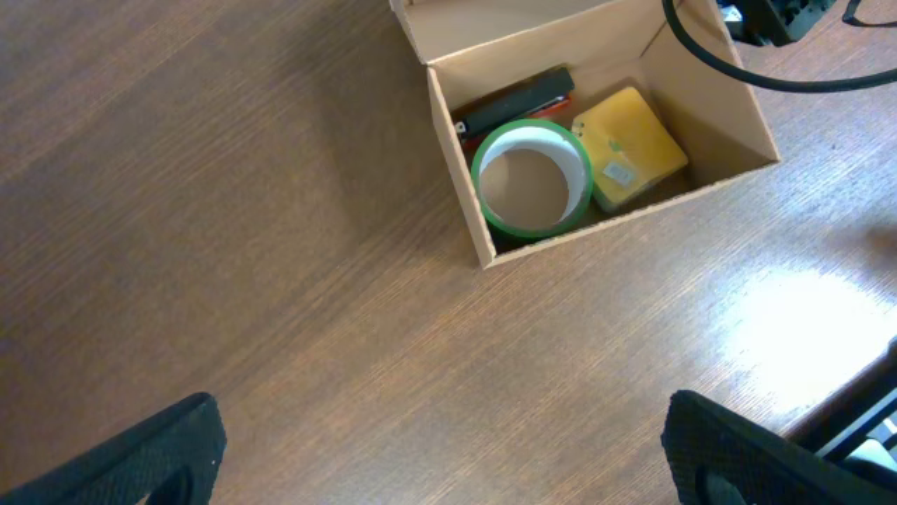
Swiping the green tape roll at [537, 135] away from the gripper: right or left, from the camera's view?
Right.

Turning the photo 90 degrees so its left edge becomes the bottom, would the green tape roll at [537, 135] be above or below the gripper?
Above.

